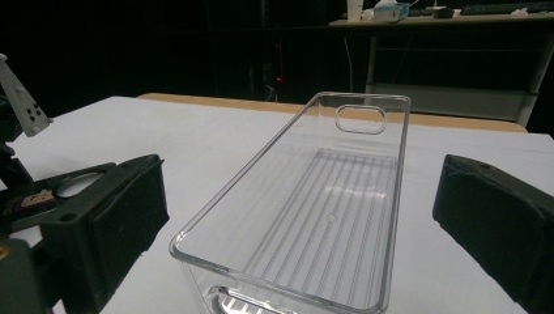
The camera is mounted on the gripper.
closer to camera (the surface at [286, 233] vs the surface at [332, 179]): the surface at [286, 233]
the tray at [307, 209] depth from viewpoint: 263 millimeters
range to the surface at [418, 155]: 337 millimeters
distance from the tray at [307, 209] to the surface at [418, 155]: 167 millimeters
